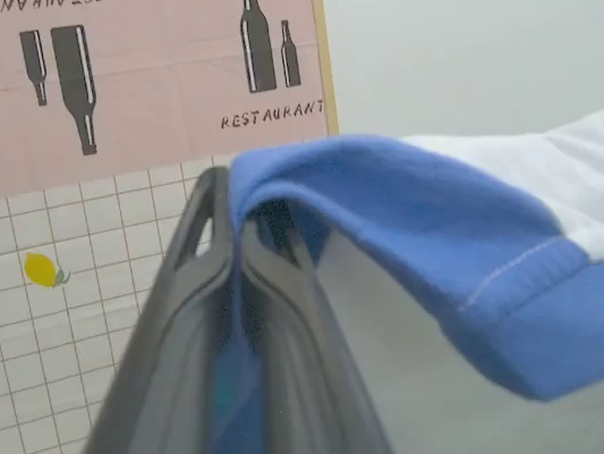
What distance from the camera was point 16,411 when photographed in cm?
77.2

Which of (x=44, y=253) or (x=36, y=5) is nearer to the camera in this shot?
(x=36, y=5)

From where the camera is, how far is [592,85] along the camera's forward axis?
4.259ft

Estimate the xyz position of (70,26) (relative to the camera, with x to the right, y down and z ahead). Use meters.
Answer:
(-0.307, -0.266, 0.679)

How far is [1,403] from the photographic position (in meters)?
0.761

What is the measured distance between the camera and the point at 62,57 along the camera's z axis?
2.245 feet

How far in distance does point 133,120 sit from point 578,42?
1.015 m

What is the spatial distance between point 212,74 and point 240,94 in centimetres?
5.3

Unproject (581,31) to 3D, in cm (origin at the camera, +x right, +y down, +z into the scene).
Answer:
(60.9, -43.0, 125.3)

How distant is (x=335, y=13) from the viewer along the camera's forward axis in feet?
3.284

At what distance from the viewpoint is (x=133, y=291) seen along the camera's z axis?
801 millimetres

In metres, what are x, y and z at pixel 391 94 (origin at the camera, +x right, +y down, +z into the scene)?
(0.173, -0.259, 1.092)

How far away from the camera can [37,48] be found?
66.8cm

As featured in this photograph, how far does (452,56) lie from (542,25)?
236mm

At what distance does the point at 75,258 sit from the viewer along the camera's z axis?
2.478ft

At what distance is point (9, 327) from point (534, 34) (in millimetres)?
1144

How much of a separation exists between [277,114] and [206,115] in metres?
0.110

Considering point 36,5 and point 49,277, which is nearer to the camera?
point 36,5

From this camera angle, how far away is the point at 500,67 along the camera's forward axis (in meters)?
1.184

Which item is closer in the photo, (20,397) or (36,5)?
(36,5)

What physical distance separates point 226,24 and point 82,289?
0.433 m
